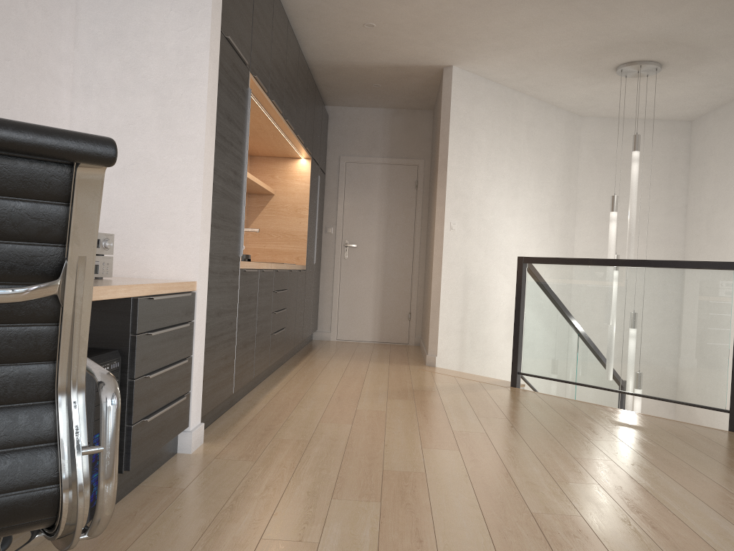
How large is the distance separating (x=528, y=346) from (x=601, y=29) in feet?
7.89

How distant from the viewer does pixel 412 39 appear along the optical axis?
510 centimetres

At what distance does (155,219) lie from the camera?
2773 millimetres

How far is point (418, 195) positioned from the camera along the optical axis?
7.28 meters

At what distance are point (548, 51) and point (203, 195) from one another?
3.58m

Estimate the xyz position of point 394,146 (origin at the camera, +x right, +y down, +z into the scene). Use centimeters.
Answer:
(32, -148, 729)

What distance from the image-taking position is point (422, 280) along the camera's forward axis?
287 inches

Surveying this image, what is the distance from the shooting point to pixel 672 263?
13.2ft

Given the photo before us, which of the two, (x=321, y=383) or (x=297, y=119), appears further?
(x=297, y=119)

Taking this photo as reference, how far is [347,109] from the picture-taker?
24.0ft

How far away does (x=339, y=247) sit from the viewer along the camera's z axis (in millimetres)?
7322

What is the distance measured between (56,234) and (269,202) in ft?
17.5

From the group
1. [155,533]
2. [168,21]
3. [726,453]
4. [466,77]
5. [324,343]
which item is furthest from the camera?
[324,343]

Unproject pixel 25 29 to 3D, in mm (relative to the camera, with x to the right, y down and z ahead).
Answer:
(-1301, -938, 2421)

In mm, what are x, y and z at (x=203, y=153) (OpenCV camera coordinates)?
(-708, -531, 2762)

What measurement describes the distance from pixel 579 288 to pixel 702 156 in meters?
3.43

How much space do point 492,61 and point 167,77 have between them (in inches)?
138

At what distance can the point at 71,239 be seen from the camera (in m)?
0.85

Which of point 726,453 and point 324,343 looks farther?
point 324,343

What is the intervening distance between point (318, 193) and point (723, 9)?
3.92m

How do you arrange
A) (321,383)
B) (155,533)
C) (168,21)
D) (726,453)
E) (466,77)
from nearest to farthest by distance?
1. (155,533)
2. (168,21)
3. (726,453)
4. (321,383)
5. (466,77)

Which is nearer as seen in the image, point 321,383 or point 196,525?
point 196,525

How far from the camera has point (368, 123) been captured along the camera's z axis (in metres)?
7.31
